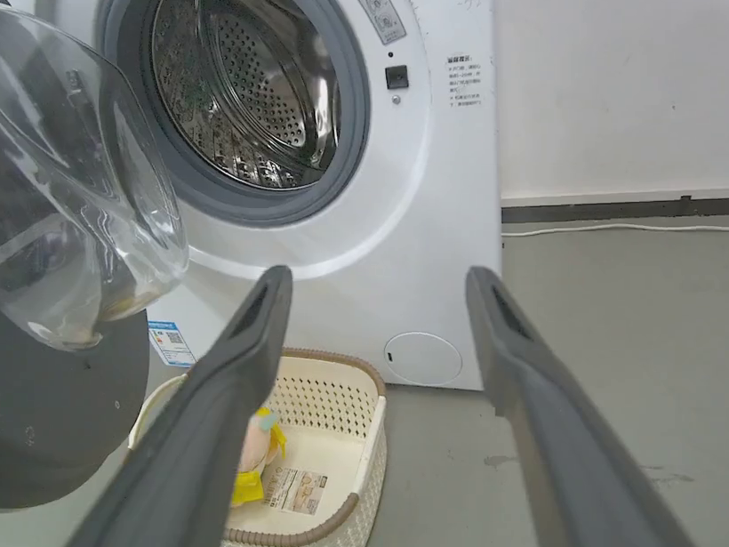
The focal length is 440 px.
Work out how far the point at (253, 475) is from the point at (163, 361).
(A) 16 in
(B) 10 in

(A)

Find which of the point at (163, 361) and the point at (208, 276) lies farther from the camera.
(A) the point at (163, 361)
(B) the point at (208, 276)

(A)

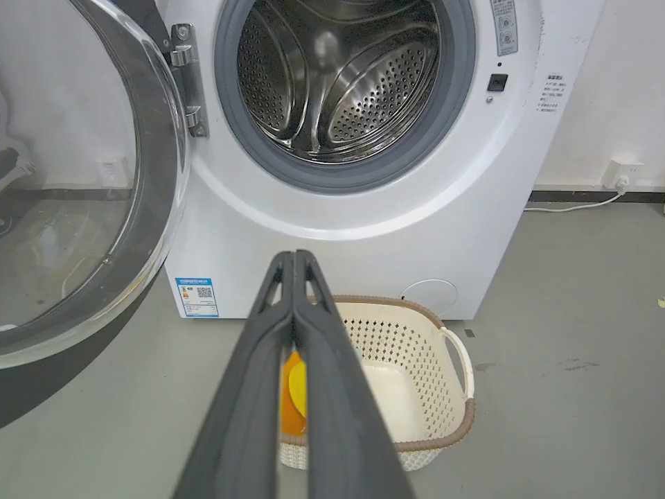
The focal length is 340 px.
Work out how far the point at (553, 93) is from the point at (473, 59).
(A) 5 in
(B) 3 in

(A)

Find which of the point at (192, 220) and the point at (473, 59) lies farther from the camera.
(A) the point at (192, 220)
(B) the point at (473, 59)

(A)

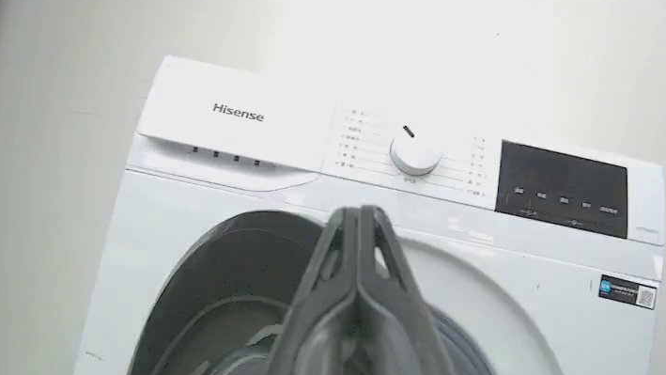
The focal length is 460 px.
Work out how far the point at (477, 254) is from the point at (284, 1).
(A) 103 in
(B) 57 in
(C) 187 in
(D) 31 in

(D)

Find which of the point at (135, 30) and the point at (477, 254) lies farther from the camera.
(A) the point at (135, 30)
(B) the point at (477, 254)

(A)

